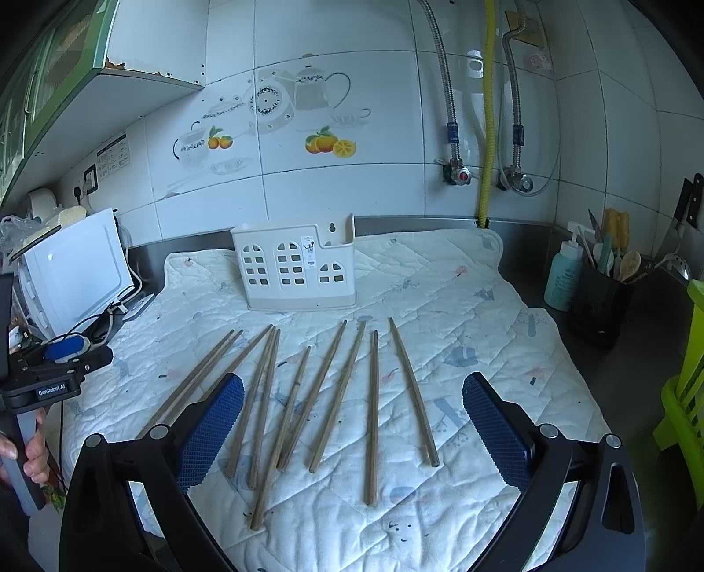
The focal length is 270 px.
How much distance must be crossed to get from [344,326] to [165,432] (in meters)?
0.333

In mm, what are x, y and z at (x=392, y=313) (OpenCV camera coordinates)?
(64, 22, 419)

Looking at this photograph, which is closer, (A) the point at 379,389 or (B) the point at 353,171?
(A) the point at 379,389

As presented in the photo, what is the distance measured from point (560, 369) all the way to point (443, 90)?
524 millimetres

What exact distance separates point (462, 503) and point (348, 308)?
335 mm

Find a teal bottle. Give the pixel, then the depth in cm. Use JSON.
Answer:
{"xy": [562, 277], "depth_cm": 37.1}

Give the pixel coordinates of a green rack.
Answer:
(686, 386)

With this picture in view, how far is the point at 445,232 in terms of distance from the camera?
0.502m

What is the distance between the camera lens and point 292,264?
0.407 m

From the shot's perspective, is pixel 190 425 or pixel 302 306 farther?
pixel 302 306

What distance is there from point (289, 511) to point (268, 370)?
0.595ft

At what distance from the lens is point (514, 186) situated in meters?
0.429

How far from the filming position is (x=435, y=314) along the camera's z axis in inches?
16.00

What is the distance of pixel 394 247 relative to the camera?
1.720 ft

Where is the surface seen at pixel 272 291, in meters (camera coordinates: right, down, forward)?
(-0.129, -0.013, 0.434)

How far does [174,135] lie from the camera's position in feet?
1.494

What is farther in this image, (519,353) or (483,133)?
(483,133)

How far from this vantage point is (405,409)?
10.05 inches

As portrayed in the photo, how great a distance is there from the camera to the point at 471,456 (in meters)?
0.196

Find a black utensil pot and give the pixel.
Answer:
(603,298)
